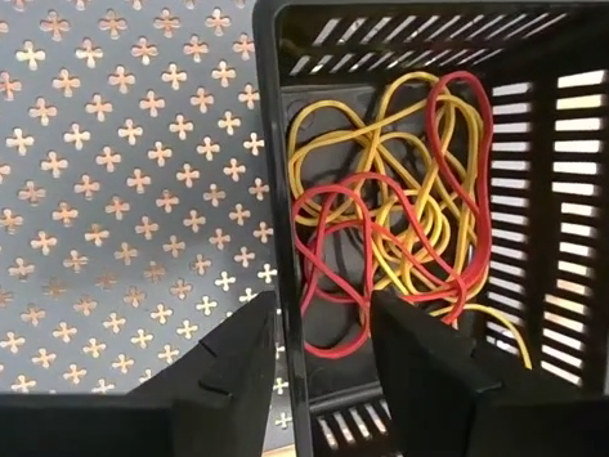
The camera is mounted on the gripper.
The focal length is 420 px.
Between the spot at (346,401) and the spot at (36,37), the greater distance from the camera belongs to the spot at (346,401).
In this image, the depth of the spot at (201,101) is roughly 25.7 cm.
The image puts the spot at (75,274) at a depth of 25.7 cm.
